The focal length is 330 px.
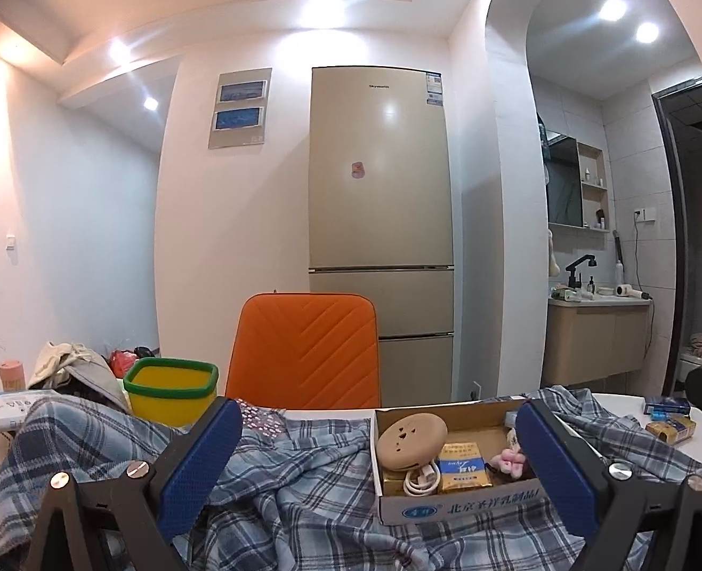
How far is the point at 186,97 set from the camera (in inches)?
60.25

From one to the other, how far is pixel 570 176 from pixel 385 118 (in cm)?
129.2

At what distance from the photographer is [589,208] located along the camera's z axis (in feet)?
5.389

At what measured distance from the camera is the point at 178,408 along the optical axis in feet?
1.170

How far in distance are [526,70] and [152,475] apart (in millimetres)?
1805

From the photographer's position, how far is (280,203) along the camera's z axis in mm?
1595

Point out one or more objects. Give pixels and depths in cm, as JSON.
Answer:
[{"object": "beige fridge", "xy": [380, 205], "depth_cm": 111.3}, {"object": "crumpled blue plaid shirt", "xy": [304, 525], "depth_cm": 22.1}, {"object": "open cardboard box", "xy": [463, 507], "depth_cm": 23.1}, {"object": "beige round disc", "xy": [412, 442], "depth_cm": 30.0}, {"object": "orange chair", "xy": [305, 354], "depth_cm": 72.0}]

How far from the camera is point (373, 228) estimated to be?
1115 mm

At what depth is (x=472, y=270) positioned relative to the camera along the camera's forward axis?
1.535 meters

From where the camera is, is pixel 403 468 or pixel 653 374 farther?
pixel 653 374

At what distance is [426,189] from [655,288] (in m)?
1.603

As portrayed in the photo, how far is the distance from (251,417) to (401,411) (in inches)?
8.22

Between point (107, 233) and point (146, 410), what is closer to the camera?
point (146, 410)

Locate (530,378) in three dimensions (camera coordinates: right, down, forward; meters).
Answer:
(0.789, 0.404, 1.253)

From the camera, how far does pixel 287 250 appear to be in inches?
63.36

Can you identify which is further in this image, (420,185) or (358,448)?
(420,185)

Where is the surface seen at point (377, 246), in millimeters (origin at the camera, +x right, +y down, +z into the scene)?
(90, -135, 1118)

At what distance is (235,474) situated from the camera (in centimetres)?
26.7
